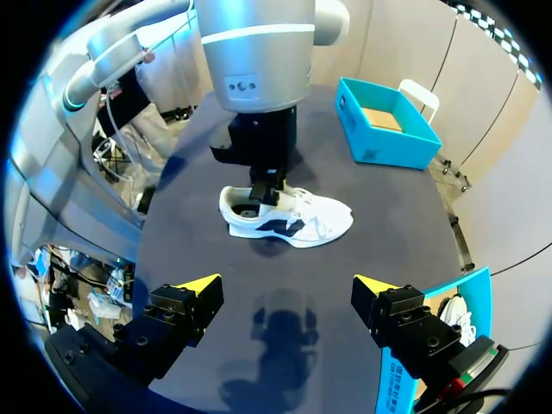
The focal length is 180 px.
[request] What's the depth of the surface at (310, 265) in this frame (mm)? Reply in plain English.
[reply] The surface at (310, 265) lies at roughly 388 millimetres from the camera.
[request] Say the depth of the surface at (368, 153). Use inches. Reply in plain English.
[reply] From the lens, the surface at (368, 153) is about 19.1 inches away.
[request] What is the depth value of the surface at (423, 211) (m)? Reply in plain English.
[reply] The surface at (423, 211) lies at roughly 0.453 metres from the camera.
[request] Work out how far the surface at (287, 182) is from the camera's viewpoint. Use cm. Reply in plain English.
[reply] Looking through the camera, the surface at (287, 182) is about 48.6 centimetres away.
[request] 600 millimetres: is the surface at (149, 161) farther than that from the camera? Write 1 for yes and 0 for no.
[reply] 1
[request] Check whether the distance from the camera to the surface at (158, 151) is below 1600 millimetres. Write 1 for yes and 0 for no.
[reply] 1
